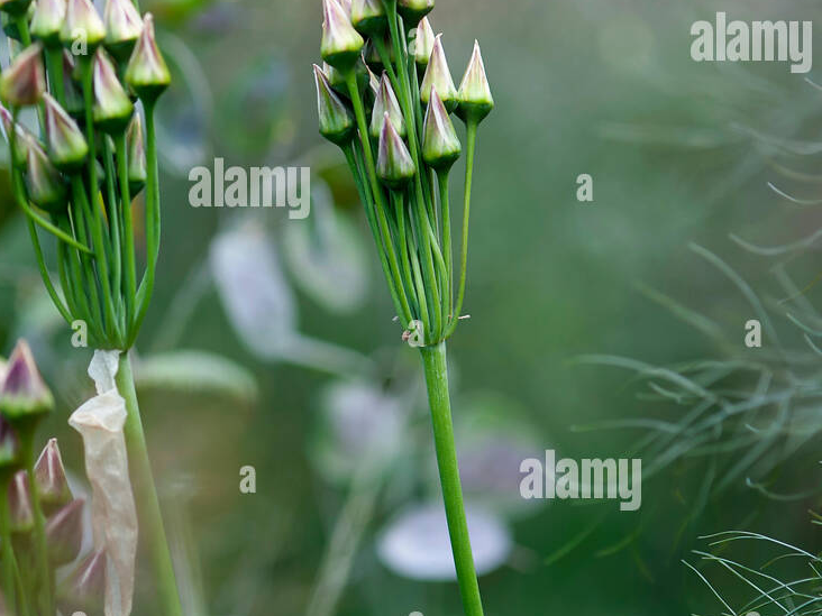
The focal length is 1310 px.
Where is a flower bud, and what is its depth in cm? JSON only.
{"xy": [147, 66], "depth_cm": 29.5}
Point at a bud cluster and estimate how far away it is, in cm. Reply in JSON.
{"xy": [75, 101], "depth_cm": 29.5}
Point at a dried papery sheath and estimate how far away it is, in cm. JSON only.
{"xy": [109, 494], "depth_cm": 30.9}
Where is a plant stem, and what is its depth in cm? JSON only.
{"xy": [455, 506], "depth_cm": 30.6}
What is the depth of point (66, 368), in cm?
41.3
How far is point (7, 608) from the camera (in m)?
0.297
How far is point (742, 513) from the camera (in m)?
0.423
